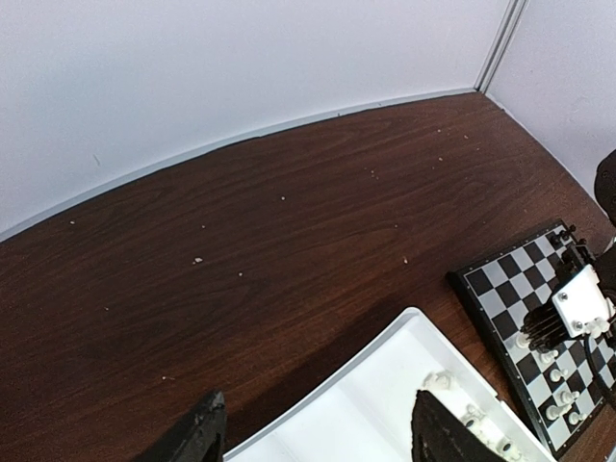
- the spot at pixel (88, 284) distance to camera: 0.330 metres
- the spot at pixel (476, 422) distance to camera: 0.274 metres
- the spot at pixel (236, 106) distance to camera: 0.462 metres
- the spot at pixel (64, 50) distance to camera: 0.255 metres
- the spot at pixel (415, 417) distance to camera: 0.089 metres
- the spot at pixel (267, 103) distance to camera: 0.488 metres
